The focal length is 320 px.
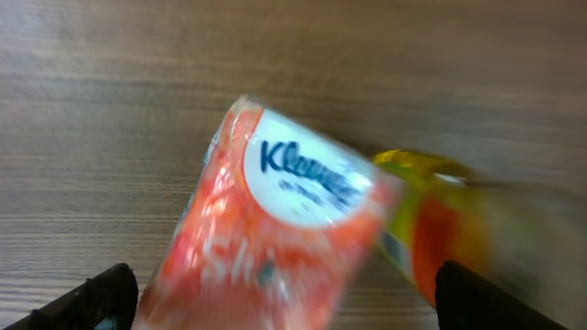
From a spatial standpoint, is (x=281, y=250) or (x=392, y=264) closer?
(x=281, y=250)

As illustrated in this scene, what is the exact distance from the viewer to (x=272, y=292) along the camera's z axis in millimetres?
90

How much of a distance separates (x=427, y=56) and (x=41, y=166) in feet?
0.78

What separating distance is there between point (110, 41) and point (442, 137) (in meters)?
0.21

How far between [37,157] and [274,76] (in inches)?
5.67

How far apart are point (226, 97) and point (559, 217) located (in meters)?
0.25

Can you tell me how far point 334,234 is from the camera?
0.09 m

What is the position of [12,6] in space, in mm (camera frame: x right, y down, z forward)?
(-149, -84, 166)

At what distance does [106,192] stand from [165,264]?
0.12 m

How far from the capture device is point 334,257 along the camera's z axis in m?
0.09

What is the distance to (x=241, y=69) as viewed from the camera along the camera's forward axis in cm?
18.5

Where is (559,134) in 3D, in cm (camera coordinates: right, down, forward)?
(18.1, -2.1, 21.9)

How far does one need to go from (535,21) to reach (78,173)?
0.972 feet

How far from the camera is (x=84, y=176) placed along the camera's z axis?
18.3 centimetres

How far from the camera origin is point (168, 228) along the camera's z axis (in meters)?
0.19

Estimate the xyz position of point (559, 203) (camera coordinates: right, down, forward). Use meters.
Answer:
(0.189, 0.028, 0.228)

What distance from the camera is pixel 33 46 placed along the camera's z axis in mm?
170

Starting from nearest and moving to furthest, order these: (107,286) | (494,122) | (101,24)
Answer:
(107,286)
(101,24)
(494,122)

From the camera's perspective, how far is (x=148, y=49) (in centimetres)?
17.7

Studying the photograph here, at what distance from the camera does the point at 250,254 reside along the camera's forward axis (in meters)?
0.09

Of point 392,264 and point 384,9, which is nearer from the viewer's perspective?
point 384,9

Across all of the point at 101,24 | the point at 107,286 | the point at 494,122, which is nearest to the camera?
the point at 107,286

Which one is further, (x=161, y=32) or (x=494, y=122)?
(x=494, y=122)
